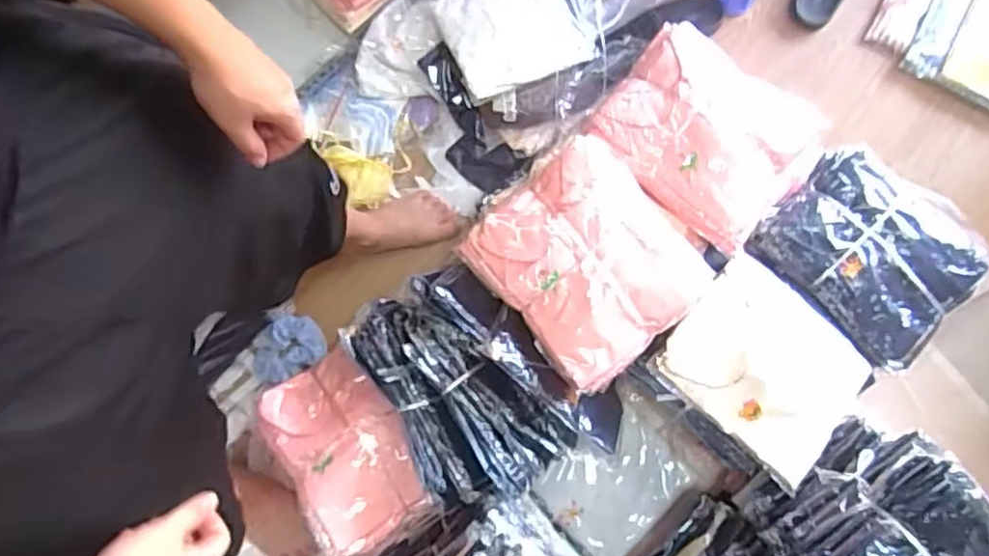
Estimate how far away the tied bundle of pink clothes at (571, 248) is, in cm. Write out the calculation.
Edge pixels: (513, 189), (649, 345)
True span ~ 28.1 cm
Span in pixels = sqrt((649 - 513)**2 + (345 - 189)**2) = 207 px
Focal length ~ 650 px
Distance = focal length * true span / span in pixels = 650 * 28.1 / 207 = 88.2 cm
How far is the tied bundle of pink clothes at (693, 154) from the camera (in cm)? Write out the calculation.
Edge pixels: (632, 67), (787, 193)
True span ~ 29.1 cm
Span in pixels = sqrt((787 - 632)**2 + (193 - 67)**2) = 200 px
Distance = focal length * true span / span in pixels = 650 * 29.1 / 200 = 94.6 cm
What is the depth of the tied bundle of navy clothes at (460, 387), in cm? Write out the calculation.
Edge pixels: (345, 335), (539, 475)
True span ~ 33.4 cm
Span in pixels = sqrt((539 - 345)**2 + (475 - 335)**2) = 239 px
Distance = focal length * true span / span in pixels = 650 * 33.4 / 239 = 90.8 cm
